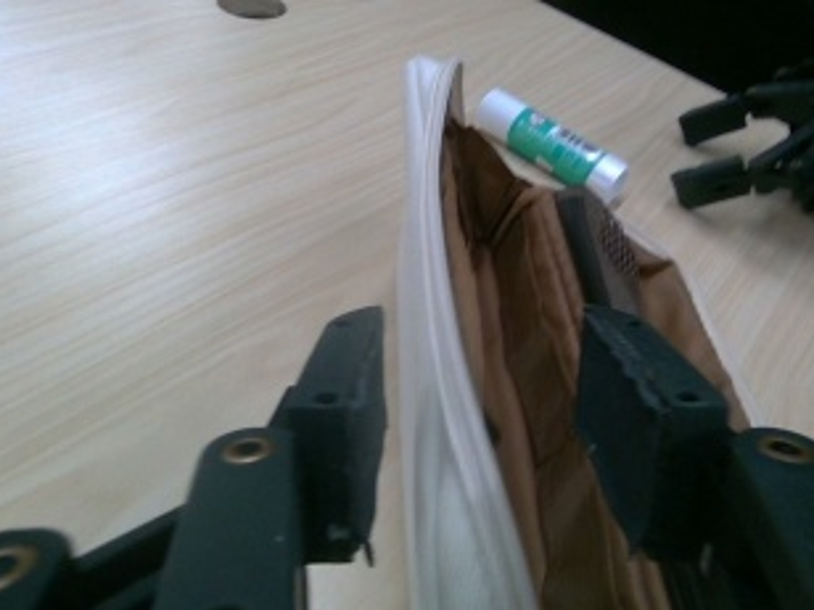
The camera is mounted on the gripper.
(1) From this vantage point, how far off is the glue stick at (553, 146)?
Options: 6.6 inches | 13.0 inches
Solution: 13.0 inches
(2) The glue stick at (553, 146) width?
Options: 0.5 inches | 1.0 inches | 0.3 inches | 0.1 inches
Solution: 1.0 inches
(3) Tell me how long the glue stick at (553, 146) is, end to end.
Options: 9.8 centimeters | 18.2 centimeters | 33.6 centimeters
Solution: 9.8 centimeters
